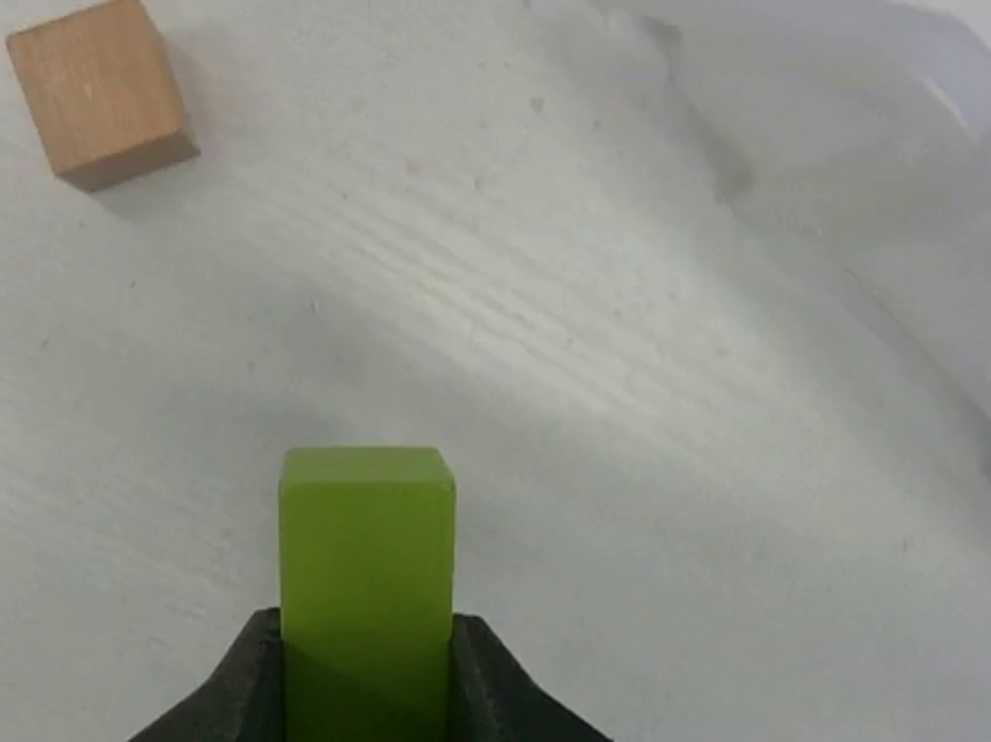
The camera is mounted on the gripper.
Sweeping your eyes across this photo in one direction, from which side, right or left, should you start so that the green block seen at 366,542 is seen before the brown cube seen at 101,90? -> Right.
Asked to hand over the right-hand one of the two as seen in the picture, which would you give, the brown cube seen at 101,90 or the green block seen at 366,542? -> The green block.
